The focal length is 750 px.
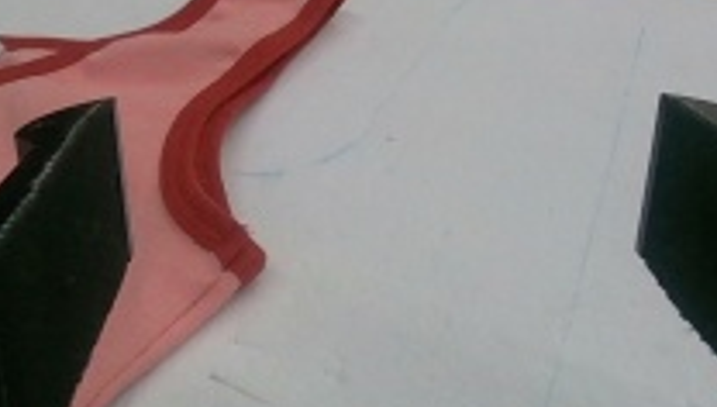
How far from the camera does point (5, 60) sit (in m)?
0.256

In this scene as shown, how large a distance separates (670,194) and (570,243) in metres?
0.095

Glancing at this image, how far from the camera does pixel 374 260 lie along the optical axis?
190mm

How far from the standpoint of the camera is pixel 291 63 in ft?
0.879

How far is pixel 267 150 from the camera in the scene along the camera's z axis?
226mm

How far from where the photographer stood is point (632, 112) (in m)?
0.248

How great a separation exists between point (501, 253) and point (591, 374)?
0.128 feet

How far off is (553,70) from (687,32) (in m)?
0.068

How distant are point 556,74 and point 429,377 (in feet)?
0.476

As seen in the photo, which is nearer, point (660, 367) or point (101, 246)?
point (101, 246)

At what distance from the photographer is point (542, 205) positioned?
0.210m

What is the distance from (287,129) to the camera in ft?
0.773

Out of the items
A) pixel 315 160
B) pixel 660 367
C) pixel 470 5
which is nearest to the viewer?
pixel 660 367

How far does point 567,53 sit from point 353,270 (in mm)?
142

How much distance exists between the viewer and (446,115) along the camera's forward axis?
0.801 feet

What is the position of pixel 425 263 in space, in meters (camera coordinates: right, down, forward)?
(0.016, 0.015, 0.189)

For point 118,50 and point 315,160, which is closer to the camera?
point 315,160

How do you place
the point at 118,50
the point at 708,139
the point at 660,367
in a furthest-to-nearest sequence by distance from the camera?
the point at 118,50 > the point at 660,367 > the point at 708,139

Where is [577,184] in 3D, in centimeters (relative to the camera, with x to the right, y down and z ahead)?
(6.2, -0.6, 21.8)

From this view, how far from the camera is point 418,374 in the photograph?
163mm

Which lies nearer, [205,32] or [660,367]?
[660,367]

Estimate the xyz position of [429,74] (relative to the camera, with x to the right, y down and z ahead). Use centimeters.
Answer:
(2.5, -4.6, 26.6)

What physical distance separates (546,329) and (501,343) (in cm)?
1.2
